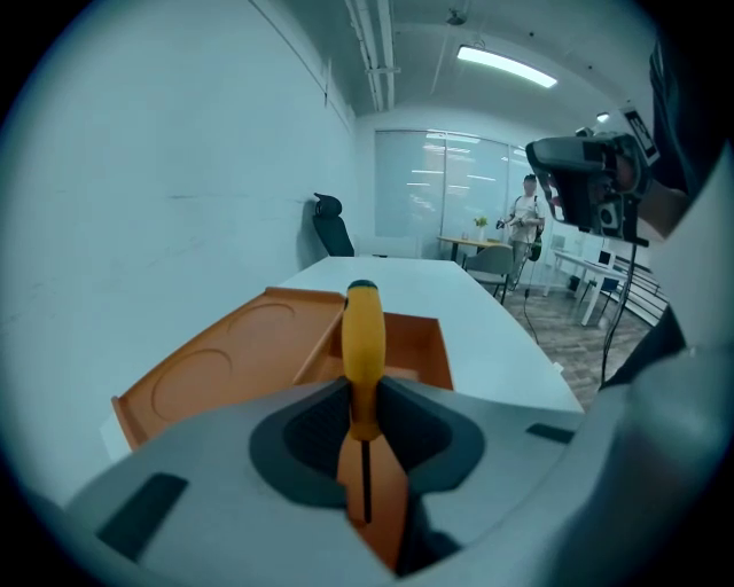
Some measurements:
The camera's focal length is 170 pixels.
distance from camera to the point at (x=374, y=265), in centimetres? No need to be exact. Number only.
67
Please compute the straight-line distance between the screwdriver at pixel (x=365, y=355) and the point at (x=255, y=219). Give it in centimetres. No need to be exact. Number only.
80
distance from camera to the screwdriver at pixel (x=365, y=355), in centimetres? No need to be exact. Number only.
10
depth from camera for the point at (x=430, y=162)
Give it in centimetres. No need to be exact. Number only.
221
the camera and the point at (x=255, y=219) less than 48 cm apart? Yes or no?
No.
